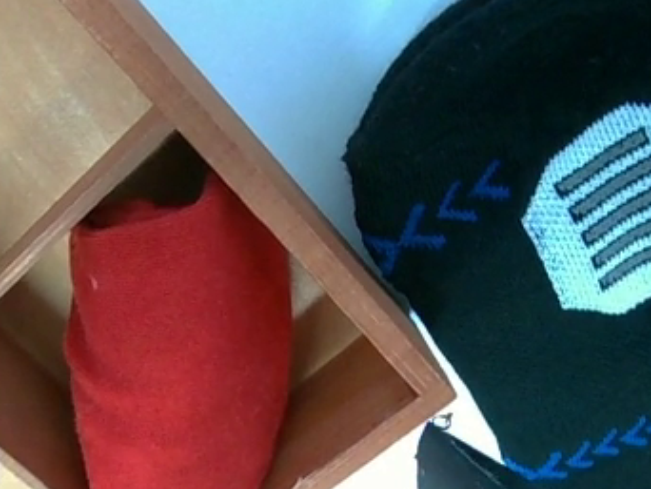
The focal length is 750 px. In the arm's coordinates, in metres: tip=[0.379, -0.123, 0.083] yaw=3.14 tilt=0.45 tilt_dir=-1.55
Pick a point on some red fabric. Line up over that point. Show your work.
Red fabric: pixel (179, 330)
Where the gripper would land: (204, 408)
Error right in the picture ≈ -0.005 m
Error up in the picture ≈ 0.018 m
Picture right, in the arm's axes = (cos(yaw), sin(yaw)) = (cos(3.14), sin(3.14)) = (-1.000, 0.002)
Picture up, in the arm's axes = (-sin(yaw), cos(yaw)) = (-0.002, -1.000)
Move = error right × picture right + error up × picture up = -0.005 × (-1.000, 0.002) + 0.018 × (-0.002, -1.000) = (0.005, -0.018) m
New position = tip + move = (0.379, -0.123) + (0.005, -0.018) = (0.384, -0.141) m
Distance to move = √(0.005² + (-0.018)²) = 0.019 m
Lined up already (within 0.02 m)? 0.019 < 0.02, so yes
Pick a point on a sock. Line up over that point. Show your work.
Sock: pixel (568, 185)
Where the gripper would land: (204, 408)
Error right in the picture ≈ 0.087 m
Error up in the picture ≈ 0.041 m
Picture right, in the arm's axes = (cos(yaw), sin(yaw)) = (cos(3.14), sin(3.14)) = (-1.000, 0.002)
Picture up, in the arm's axes = (-sin(yaw), cos(yaw)) = (-0.002, -1.000)
Move = error right × picture right + error up × picture up = 0.087 × (-1.000, 0.002) + 0.041 × (-0.002, -1.000) = (-0.087, -0.041) m
New position = tip + move = (0.379, -0.123) + (-0.087, -0.041) = (0.292, -0.164) m
Distance to move = √((-0.087)² + (-0.041)²) = 0.096 m
Lined up already (within 0.02 m)? 0.096 ≥ 0.02, so no
